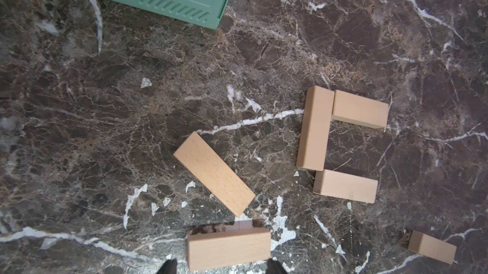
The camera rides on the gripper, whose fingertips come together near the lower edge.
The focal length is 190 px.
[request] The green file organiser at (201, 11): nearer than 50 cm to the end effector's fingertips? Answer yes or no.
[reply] yes
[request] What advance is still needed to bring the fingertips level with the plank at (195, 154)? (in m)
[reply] 0.102
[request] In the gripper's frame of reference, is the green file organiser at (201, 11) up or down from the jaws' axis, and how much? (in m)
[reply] up by 0.127
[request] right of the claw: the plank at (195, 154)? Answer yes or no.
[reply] no
